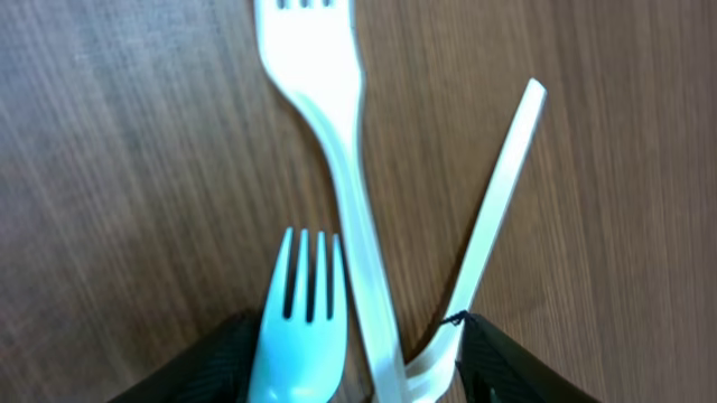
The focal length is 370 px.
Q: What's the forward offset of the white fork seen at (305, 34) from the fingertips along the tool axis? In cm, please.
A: 3.7 cm forward.
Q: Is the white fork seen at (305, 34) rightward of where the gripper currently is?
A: Nope
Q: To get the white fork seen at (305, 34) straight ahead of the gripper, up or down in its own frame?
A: Up.
